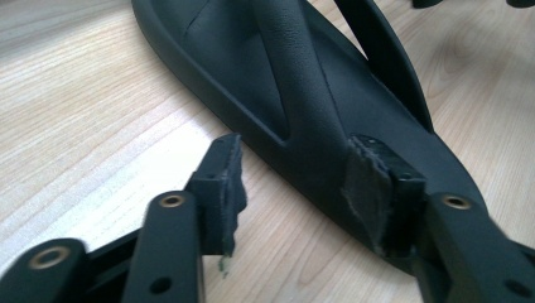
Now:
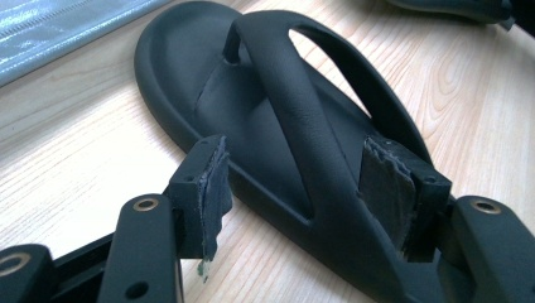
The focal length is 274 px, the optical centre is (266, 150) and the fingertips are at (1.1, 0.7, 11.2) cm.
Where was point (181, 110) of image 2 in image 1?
[172, 32]
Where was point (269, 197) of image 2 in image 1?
[249, 117]
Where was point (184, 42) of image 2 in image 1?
out of view
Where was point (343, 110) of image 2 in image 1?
[339, 49]
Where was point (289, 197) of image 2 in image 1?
[268, 118]
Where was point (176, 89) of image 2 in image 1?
[169, 12]
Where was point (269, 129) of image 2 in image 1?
[259, 59]
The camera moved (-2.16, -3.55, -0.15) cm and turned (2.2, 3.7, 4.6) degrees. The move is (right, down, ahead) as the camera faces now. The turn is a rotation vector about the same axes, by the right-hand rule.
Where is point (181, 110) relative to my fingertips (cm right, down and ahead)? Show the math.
Match in image 1: (172, 32)
Lens distortion: small
With the camera's turn undone = (172, 32) rotated by (-2.2, -3.7, -4.6) degrees = (144, 50)
Disparity in y = 50 - 110 = -60 px
Pixels from centre = 50 - 150 = -100 px
Depth = (focal length × move down - pixels from centre × move ahead) / disparity = (274 × (-3.55) - (-100) × (-0.15)) / (-60) = (-972.7 - 15) / (-60) = -987.7 / (-60) = 16.5 cm
Right of the camera = (x - centre x) × depth / focal length = (181 - 266) × 16.5 / 274 = -5.1 cm
Down from the camera = (y - centre y) × depth / focal length = (110 - 150) × 16.5 / 274 = -2.4 cm
From the fingertips = (right, down, depth) - fingertips = (-5.1, -2.4, 16.5) - (1.1, 0.7, 11.2) = (-6.2, -3.1, 5.3) cm
If I closed now, would that point be between the fingertips? no
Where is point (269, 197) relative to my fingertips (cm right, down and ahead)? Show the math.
Match in image 1: (249, 117)
Lens distortion: small
With the camera's turn undone = (249, 117) rotated by (-2.2, -3.7, -4.6) degrees = (229, 130)
Disparity in y = 130 - 197 = -67 px
Pixels from centre = 130 - 150 = -20 px
Depth = (focal length × move down - pixels from centre × move ahead) / disparity = (274 × (-3.55) - (-20) × (-0.15)) / (-67) = (-972.7 - 3) / (-67) = -975.7 / (-67) = 14.6 cm
Right of the camera = (x - centre x) × depth / focal length = (269 - 266) × 14.6 / 274 = 0.2 cm
Down from the camera = (y - centre y) × depth / focal length = (197 - 150) × 14.6 / 274 = 2.5 cm
From the fingertips = (right, down, depth) - fingertips = (0.2, 2.5, 14.6) - (1.1, 0.7, 11.2) = (-0.9, 1.8, 3.4) cm
If I closed now, would that point be between the fingertips? no
